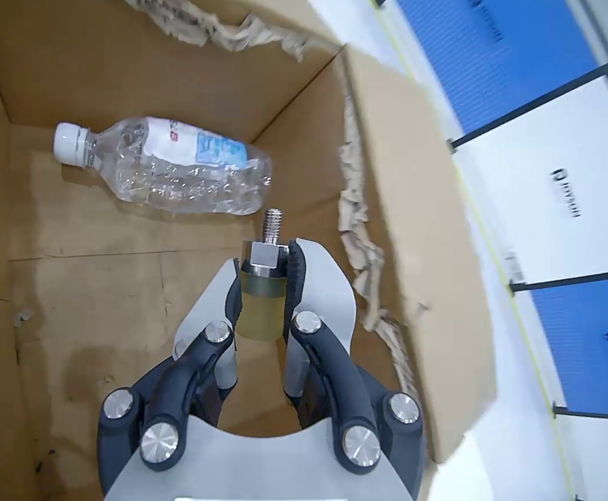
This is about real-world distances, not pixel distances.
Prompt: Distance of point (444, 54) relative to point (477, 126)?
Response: approximately 64.5 cm

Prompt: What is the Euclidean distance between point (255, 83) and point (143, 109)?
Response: approximately 10.1 cm

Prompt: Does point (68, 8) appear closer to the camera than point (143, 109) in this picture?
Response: yes

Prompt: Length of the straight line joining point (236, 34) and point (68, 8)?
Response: approximately 9.8 cm

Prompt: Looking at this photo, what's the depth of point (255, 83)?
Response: approximately 23.4 cm

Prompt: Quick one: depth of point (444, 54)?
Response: approximately 234.2 cm

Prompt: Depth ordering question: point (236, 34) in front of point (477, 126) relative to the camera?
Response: yes

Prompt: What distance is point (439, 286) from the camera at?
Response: approximately 22.0 cm

